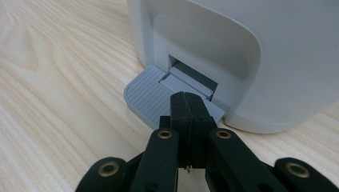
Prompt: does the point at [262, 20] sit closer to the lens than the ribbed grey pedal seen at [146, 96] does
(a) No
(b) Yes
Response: (b)

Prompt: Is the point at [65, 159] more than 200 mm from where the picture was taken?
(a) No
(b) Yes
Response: (a)

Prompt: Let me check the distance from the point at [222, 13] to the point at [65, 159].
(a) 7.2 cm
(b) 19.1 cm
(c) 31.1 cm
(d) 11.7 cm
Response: (d)

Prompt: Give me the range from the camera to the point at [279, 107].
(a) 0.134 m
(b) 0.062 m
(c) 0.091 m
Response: (c)

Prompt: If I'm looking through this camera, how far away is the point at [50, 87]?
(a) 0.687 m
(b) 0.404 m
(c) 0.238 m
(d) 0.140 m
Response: (d)

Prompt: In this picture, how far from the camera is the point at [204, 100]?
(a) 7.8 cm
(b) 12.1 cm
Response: (b)

